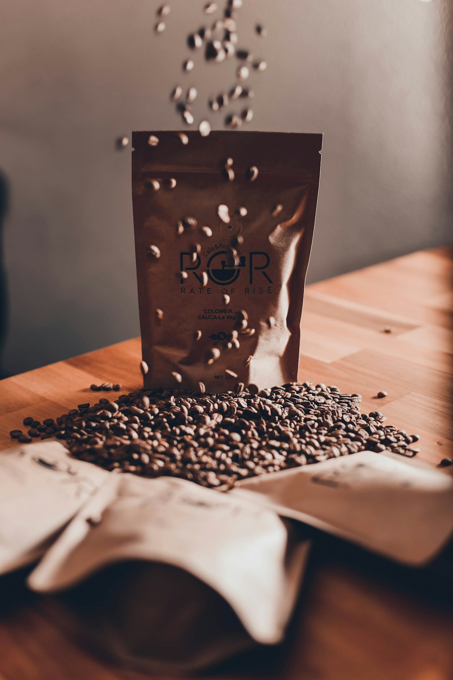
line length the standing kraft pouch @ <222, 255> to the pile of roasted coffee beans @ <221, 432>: 6.0 in
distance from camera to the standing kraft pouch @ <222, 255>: 30.2 in
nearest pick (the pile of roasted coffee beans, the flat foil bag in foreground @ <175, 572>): the flat foil bag in foreground
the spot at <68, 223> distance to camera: 36.4 in
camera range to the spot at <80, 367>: 34.5 in
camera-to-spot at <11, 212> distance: 34.3 in
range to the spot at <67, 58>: 34.4 in
